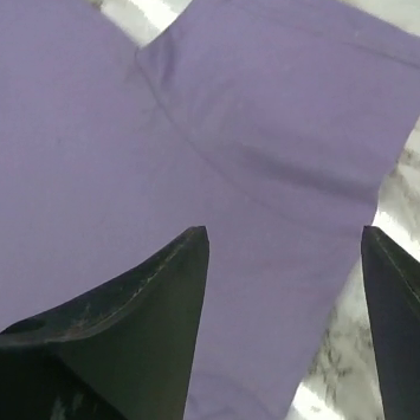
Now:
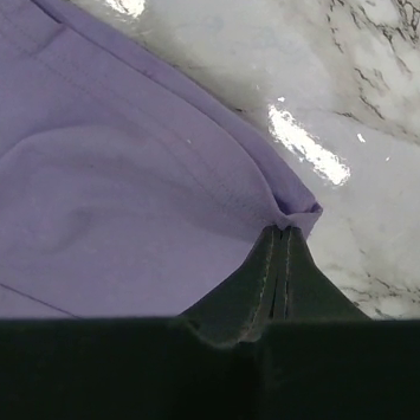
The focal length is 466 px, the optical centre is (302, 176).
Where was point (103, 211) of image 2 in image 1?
[294, 96]
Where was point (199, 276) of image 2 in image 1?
[349, 152]
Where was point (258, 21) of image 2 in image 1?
out of view
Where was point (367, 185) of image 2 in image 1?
out of view
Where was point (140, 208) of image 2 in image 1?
[317, 96]
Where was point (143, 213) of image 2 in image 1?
[319, 100]
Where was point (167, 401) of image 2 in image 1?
on the gripper
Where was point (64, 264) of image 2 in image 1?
[264, 130]
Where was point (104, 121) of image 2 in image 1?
[305, 38]
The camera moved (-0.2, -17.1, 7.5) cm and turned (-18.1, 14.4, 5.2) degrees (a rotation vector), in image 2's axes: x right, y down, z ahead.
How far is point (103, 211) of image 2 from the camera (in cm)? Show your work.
Match in image 1: (294, 96)
Lens distortion: small
Without the rotation = (294, 96) rotated by (18.1, -14.4, -5.2) degrees = (149, -71)
Disparity in y = -71 - 211 = -282 px
Pixels from centre = -71 - 176 = -247 px
Depth = (focal length * move down - pixels from centre * move ahead) / disparity = (466 * (-17.1) - (-247) * 7.5) / (-282) = (-7968.6 - (-1852.5)) / (-282) = -6116.1 / (-282) = 21.7 cm
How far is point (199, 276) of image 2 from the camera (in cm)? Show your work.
Match in image 1: (349, 152)
Lens distortion: small
Without the rotation = (349, 152) rotated by (18.1, -14.4, -5.2) degrees = (220, -4)
Disparity in y = -4 - 276 = -280 px
Pixels from centre = -4 - 176 = -180 px
Depth = (focal length * move down - pixels from centre * move ahead) / disparity = (466 * (-17.1) - (-180) * 7.5) / (-280) = (-7968.6 - (-1350)) / (-280) = -6618.6 / (-280) = 23.6 cm
